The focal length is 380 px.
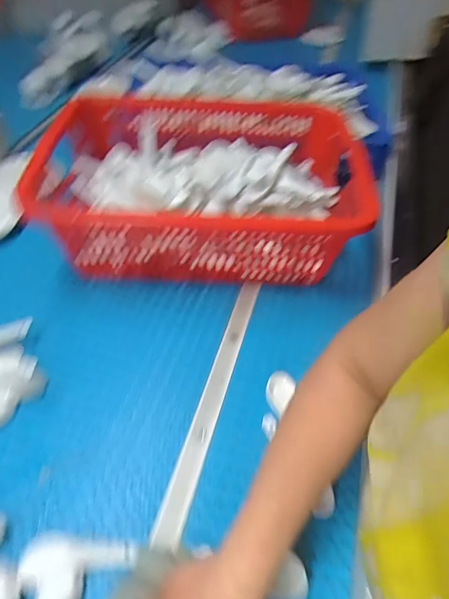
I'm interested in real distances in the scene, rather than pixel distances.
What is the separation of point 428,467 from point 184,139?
0.741 meters

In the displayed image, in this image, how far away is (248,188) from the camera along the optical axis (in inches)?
24.54

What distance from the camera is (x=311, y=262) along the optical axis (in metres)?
0.598

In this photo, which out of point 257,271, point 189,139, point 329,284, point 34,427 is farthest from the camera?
point 189,139

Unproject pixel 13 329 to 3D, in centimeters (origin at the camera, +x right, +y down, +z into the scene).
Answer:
(-30.7, 4.3, 55.4)

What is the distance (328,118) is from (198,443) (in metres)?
0.613

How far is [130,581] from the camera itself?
0.387 m

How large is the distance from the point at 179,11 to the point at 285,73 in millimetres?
931

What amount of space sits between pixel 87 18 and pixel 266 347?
1077 mm

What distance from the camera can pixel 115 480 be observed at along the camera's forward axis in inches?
18.20

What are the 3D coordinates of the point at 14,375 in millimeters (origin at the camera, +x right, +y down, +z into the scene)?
(-280, 101, 508)

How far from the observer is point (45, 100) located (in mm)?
1021

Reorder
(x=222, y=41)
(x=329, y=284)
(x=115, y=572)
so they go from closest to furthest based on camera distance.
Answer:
(x=115, y=572) → (x=329, y=284) → (x=222, y=41)

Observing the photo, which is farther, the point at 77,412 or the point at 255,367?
the point at 255,367

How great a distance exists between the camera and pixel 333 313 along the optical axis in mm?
655

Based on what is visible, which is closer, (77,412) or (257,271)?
(77,412)

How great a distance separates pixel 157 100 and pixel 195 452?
62.0cm

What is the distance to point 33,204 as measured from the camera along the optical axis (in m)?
0.545

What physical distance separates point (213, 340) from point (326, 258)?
0.715 feet

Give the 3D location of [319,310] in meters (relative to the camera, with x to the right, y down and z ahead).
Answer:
(0.163, 0.019, 0.653)

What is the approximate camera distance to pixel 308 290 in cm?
67.0

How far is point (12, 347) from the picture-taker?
1.732 ft

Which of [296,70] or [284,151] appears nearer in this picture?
[284,151]
